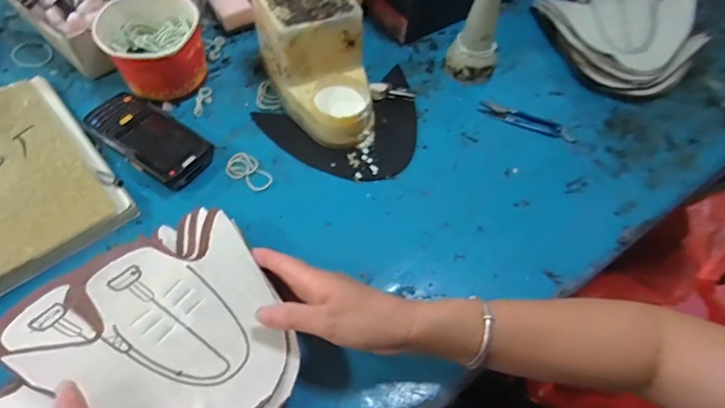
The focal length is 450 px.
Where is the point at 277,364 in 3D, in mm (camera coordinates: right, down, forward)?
(-68, 128, 357)

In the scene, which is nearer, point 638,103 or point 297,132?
point 297,132

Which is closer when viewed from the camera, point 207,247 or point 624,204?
point 207,247

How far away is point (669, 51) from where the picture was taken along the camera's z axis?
658 millimetres

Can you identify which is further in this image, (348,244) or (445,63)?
(445,63)

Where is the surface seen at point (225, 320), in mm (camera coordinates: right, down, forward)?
(-113, 96, 370)

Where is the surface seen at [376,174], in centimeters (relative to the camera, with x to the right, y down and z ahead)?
(1.6, -3.4, 51.4)

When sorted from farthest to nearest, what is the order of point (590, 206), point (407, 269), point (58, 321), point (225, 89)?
point (225, 89), point (590, 206), point (407, 269), point (58, 321)

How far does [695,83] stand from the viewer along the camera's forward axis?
664 mm

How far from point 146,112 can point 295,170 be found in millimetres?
184

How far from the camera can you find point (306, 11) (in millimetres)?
491

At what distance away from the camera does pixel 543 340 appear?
0.346 m

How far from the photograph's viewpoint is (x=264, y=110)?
55.7 cm

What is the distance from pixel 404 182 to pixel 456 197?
0.202 ft

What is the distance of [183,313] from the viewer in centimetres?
36.6

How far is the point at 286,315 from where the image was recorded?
0.344 metres

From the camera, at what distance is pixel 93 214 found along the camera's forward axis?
0.448 m

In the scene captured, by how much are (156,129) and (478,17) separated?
40.1 cm

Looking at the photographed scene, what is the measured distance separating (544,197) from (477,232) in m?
0.102

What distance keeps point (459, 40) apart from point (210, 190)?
0.362 meters

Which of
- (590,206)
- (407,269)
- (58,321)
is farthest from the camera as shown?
(590,206)

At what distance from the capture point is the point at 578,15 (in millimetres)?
664

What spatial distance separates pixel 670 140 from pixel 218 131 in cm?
58.4
